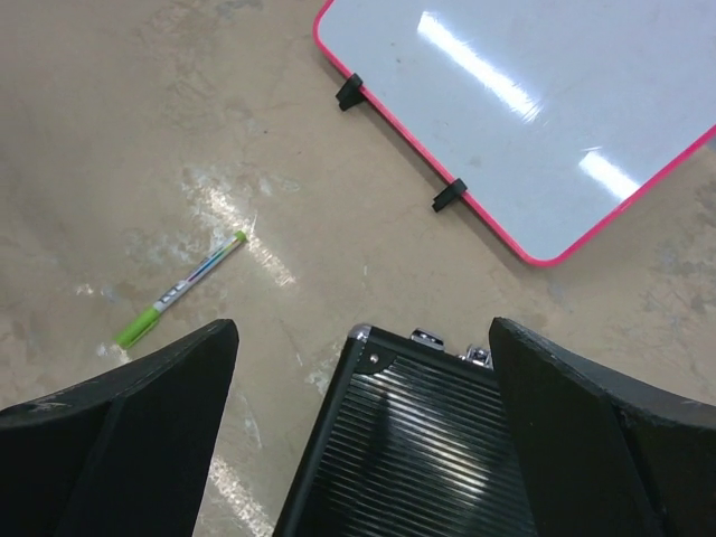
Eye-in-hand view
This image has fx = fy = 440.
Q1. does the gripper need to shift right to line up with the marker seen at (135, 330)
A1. No.

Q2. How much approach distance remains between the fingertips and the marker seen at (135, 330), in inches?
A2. Approximately 4.7 in.

